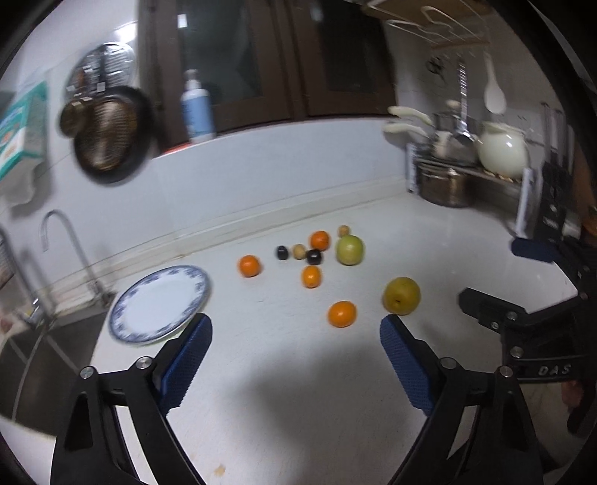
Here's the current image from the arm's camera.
If you traced a finger across the picture starting from its left side, would it hit the soap bottle @ 196,102 after the green fruit @ 349,246?
a: yes
b: no
Answer: b
A person stands across from the camera looking straight at it. To that person, is the green fruit @ 349,246 on the right or left side of the soap bottle @ 196,102?
a: left
b: right
Answer: a
If y grows downward from the top of the photo, does the yellow fruit @ 401,299 have a bigger y than the soap bottle @ 196,102?
a: yes
b: no
Answer: a
If objects in the photo were listed from top to bottom, which of the soap bottle @ 196,102 or the yellow fruit @ 401,299 would come later?
a: the soap bottle
b: the yellow fruit
Answer: b
